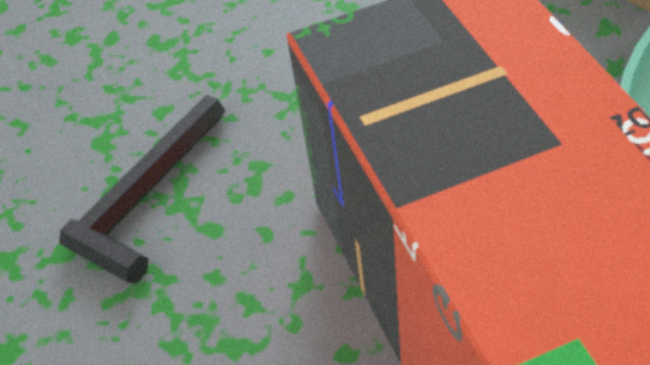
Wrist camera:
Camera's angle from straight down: 41 degrees
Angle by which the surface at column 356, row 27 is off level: 0 degrees
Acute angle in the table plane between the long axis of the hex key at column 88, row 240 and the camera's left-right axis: 56 degrees
